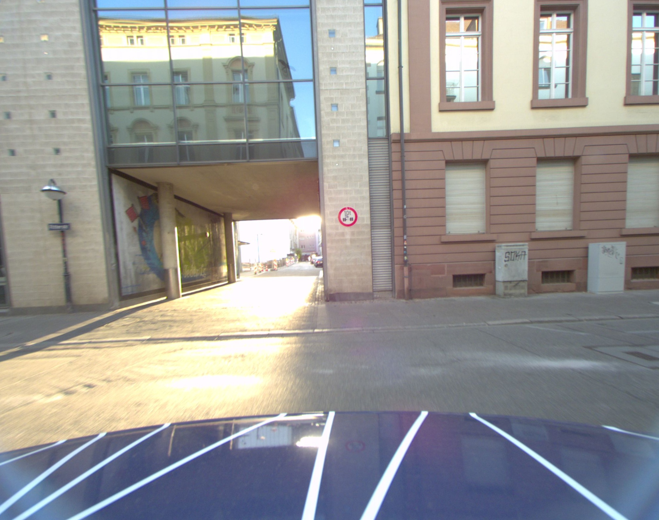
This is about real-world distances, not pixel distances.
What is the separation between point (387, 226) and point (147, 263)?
836 centimetres

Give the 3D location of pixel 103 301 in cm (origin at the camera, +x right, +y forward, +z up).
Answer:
(-649, 792, -122)

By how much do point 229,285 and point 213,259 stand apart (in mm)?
1739

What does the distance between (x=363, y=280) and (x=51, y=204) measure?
8.65 meters

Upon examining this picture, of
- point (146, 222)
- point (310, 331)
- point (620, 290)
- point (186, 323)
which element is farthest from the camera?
point (146, 222)

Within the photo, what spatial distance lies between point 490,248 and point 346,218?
4.29m

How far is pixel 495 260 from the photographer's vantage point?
26.2 feet

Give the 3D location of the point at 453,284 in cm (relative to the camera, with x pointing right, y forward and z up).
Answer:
(372, 812, -73)

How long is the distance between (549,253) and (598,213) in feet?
5.91

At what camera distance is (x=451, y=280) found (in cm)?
799

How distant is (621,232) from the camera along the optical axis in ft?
26.4

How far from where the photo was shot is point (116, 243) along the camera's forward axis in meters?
8.38

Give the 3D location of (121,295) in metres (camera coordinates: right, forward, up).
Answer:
(-6.34, 8.41, -1.09)

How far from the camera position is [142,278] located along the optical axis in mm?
9418

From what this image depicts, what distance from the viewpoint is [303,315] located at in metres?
7.23

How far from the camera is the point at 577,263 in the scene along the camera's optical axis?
26.3 ft

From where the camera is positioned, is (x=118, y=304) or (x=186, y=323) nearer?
(x=186, y=323)

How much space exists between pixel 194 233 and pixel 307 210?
6.25 m

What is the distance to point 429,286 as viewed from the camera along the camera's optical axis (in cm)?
796

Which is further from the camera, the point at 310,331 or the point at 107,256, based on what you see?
the point at 107,256

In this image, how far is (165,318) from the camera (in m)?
7.46

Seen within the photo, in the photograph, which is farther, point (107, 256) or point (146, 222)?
point (146, 222)

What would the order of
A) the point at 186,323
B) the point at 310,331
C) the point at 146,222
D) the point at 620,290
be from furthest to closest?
1. the point at 146,222
2. the point at 620,290
3. the point at 186,323
4. the point at 310,331
